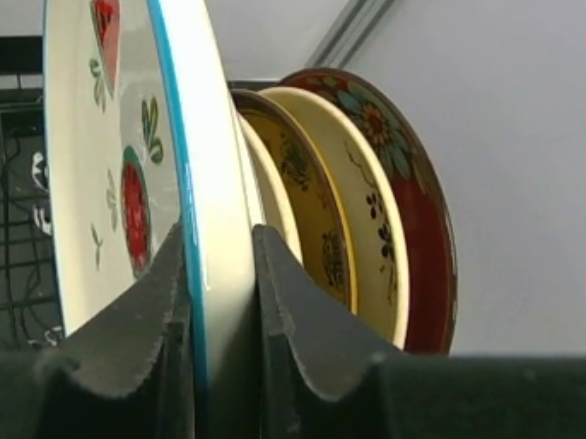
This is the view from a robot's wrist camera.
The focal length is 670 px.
Q1. please estimate depth for point (238,52)
A1. 64.5 centimeters

Q2. Find the distance between point (151,409) and the camera.
A2. 6.0 centimeters

Q3. Compute the depth of point (559,139) in camera coordinates.
A3. 48.6 centimeters

